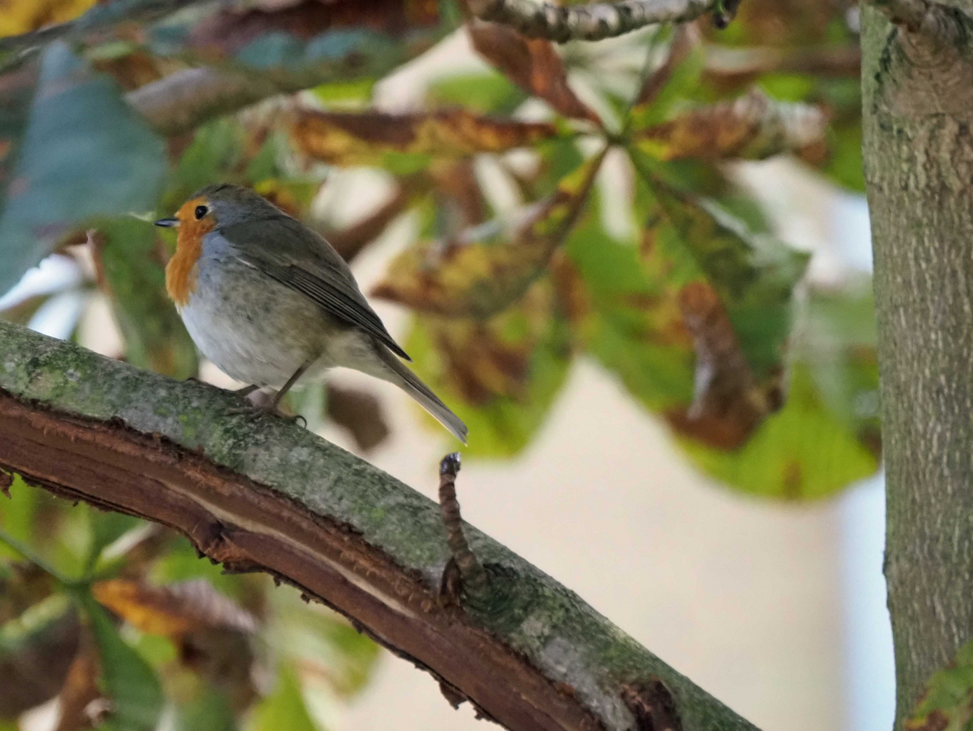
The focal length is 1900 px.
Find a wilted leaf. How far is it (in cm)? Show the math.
Pixel: (409, 137)
Edge pixels: (290, 137), (556, 134)
Span in the image = sqrt((556 - 290)^2 + (137 - 134)^2) = 266 px
Real span ≈ 10.5 cm
Distance = focal length * real span / span in the image = 1900 * 10.5 / 266 = 75.0 cm
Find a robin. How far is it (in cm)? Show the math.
Pixel: (278, 301)
Edge pixels: (167, 217), (466, 440)
Span in the image = sqrt((466 - 167)^2 + (440 - 217)^2) = 373 px
Real span ≈ 15.4 cm
Distance = focal length * real span / span in the image = 1900 * 15.4 / 373 = 78.4 cm
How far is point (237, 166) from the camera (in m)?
0.757
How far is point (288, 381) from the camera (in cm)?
76.6
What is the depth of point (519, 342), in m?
0.866
